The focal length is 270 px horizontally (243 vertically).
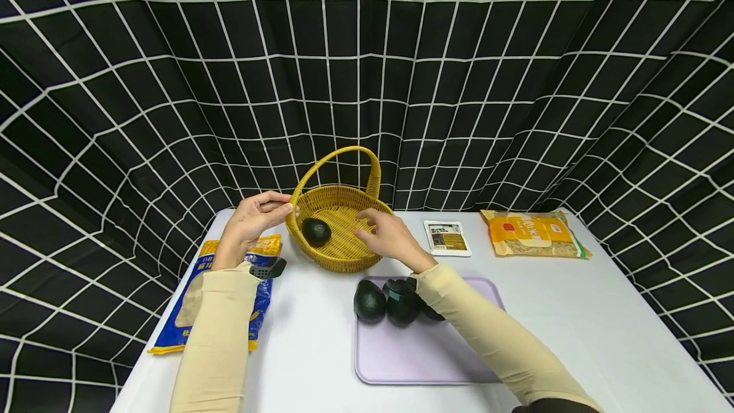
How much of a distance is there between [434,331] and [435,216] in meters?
0.33

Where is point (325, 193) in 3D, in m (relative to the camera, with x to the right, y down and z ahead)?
(-0.093, -0.039, 0.723)

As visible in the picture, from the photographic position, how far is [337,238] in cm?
67.7

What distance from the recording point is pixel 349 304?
22.49 inches

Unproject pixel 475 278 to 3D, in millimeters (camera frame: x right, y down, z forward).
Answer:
(254, 177, 605)

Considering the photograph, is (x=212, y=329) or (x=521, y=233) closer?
(x=212, y=329)

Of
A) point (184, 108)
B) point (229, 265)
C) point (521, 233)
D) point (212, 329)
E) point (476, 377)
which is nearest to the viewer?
point (212, 329)

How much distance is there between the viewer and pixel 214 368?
0.33 meters

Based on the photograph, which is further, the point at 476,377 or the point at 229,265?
the point at 476,377

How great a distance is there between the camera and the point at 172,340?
0.48 meters

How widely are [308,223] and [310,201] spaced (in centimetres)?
9.4

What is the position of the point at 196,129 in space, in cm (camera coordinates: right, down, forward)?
(-34.7, -17.9, 57.5)

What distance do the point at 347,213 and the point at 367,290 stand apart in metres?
0.26

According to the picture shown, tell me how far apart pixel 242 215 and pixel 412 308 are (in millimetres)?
347

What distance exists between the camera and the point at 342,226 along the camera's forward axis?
2.327ft

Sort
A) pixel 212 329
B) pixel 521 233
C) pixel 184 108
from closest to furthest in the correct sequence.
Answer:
pixel 212 329, pixel 184 108, pixel 521 233

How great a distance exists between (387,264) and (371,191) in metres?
0.20

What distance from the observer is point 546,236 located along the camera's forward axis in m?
0.66

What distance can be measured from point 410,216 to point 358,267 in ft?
0.75

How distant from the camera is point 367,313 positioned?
508mm

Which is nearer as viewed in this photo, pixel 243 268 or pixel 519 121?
pixel 243 268

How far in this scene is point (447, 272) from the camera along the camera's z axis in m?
0.39

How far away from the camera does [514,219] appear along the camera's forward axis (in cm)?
69.7
